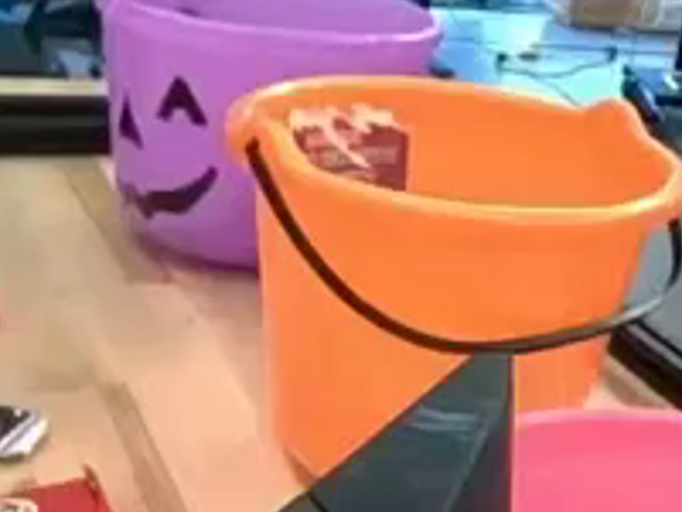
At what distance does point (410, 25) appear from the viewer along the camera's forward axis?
0.645 m

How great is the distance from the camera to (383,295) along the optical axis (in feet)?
1.142

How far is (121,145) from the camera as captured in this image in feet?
1.986

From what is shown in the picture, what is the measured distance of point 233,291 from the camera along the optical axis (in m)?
0.587

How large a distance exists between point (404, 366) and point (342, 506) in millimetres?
297

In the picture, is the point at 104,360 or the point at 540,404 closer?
the point at 540,404

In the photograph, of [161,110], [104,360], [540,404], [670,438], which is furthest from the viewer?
[161,110]

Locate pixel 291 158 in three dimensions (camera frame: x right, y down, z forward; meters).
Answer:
(-0.014, -0.030, 0.352)

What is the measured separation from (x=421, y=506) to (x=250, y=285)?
0.526 m

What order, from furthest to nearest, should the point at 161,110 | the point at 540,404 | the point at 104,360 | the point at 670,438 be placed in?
1. the point at 161,110
2. the point at 104,360
3. the point at 540,404
4. the point at 670,438

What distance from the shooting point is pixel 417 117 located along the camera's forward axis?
0.479 metres

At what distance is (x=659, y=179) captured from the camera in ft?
1.319

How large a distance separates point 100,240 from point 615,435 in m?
0.423

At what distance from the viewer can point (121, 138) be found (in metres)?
0.603

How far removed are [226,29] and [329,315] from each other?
0.671 feet

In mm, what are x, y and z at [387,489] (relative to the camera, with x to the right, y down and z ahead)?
(3, 16, 76)

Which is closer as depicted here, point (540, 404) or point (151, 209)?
point (540, 404)

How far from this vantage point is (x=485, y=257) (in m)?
0.336

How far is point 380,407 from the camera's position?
387 mm

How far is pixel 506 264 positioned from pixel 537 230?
0.048 ft

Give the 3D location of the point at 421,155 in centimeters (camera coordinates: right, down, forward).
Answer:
(3.5, -4.3, 48.3)

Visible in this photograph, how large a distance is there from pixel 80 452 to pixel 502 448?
37.3 centimetres

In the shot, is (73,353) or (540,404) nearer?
(540,404)
